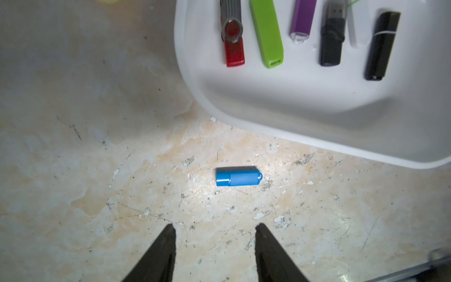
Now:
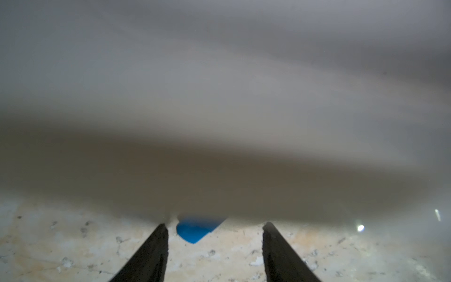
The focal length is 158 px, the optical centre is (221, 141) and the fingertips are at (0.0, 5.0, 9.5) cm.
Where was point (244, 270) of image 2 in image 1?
[249, 223]
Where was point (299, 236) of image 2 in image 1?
[280, 199]
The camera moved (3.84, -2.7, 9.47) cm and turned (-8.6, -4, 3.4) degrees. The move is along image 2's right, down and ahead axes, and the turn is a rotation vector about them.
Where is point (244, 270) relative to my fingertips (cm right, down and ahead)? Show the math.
In image 1: (249, 223)
Lens distortion: small
With the camera's turn undone = (249, 223) rotated by (8.6, 4, -3.4) degrees = (262, 194)
Shift in y = 194 − 270 = -76 px
Pixels from centre = 194 − 141 = 53 px
Depth = (focal length × move down − pixels from centre × move ahead) / shift = (158 × (-2.7) − 53 × 9.47) / (-76) = (-426.6 − 501.91) / (-76) = -928.51 / (-76) = 12.2 cm
Right of the camera ≈ 1.8 cm
Down from the camera ≈ 9.4 cm
Offset = (right, down, depth) − fingertips = (1.8, 9.4, 12.2) − (0.0, 5.0, 9.5) = (1.8, 4.4, 2.7) cm
If I closed now, would that point be between the fingertips? no
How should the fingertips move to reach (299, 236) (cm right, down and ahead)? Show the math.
In image 1: (280, 199)
Lens distortion: small
With the camera's turn undone = (280, 199) rotated by (8.6, 4, -3.4) degrees = (293, 171)
Shift in y = 171 − 236 = -65 px
Pixels from centre = 171 − 141 = 30 px
Depth = (focal length × move down − pixels from centre × move ahead) / shift = (158 × (-2.7) − 30 × 9.47) / (-65) = (-426.6 − 284.1) / (-65) = -710.7 / (-65) = 10.9 cm
Right of the camera ≈ 5.4 cm
Down from the camera ≈ 6.2 cm
Offset = (right, down, depth) − fingertips = (5.4, 6.2, 10.9) − (0.0, 5.0, 9.5) = (5.4, 1.2, 1.4) cm
If I closed now, would that point be between the fingertips? no
